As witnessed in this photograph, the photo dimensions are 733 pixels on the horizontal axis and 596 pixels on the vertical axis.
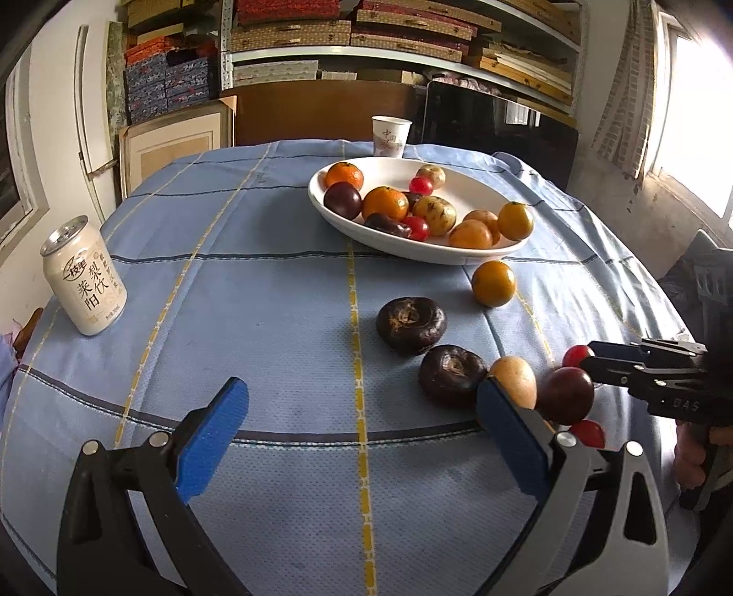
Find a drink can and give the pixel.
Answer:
(83, 276)

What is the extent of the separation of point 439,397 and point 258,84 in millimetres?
1376

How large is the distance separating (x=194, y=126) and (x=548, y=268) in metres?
1.379

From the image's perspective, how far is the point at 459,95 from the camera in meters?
0.961

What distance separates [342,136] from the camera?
1.135 meters

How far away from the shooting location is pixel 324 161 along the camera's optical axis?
0.458m

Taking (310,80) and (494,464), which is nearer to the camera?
(494,464)

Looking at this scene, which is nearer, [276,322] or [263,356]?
[263,356]

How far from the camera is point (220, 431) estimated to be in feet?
0.267

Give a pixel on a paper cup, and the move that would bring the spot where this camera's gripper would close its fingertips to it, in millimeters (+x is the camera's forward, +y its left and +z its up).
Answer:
[390,135], offset (305, -49, 329)

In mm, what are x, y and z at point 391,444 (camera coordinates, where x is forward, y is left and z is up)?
(141, -16, -78)

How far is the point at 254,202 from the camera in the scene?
0.327 metres

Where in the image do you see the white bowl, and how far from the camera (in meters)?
(412, 250), 0.219 meters

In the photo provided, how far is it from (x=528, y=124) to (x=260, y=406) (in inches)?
63.13

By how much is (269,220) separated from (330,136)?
1.066m

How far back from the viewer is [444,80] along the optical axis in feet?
3.353

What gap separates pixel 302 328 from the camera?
0.637 ft

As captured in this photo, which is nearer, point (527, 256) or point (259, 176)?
point (527, 256)

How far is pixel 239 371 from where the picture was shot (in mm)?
165

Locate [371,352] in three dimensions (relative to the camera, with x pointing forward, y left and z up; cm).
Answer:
(18.4, -0.6, -3.3)
